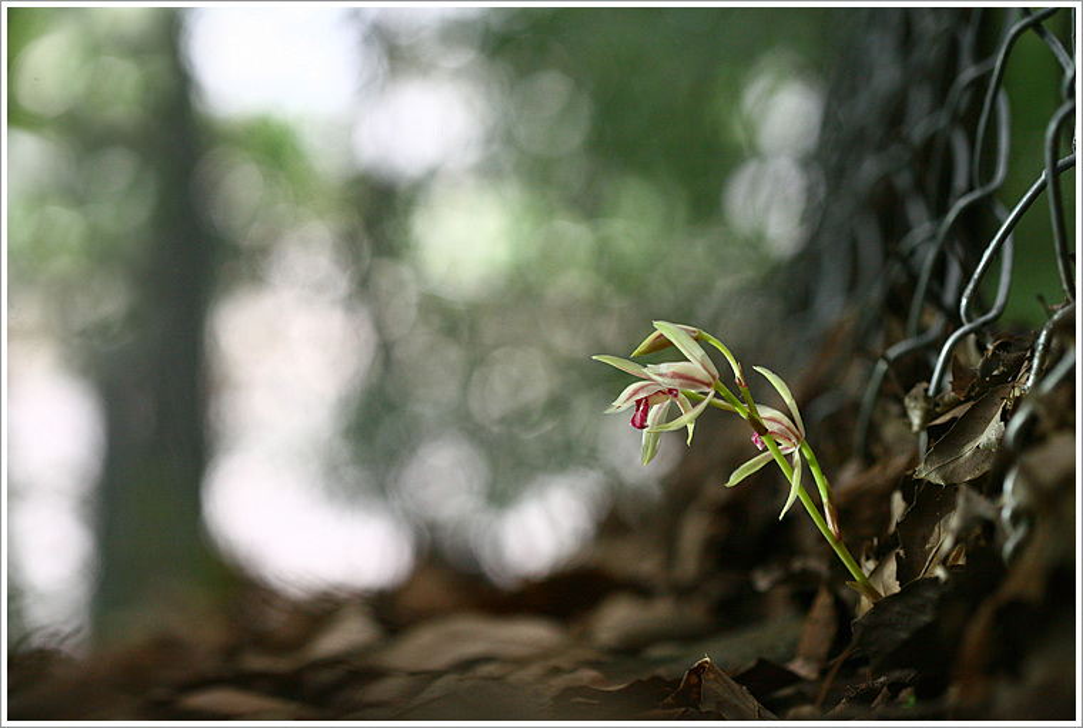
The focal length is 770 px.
the blurred tree trunk @ 161,392 span across (millimetres): 186
the green flower stem @ 821,520 span across (millimetres): 3
depth reading for the blurred tree trunk @ 161,392 (millimetres): 1411
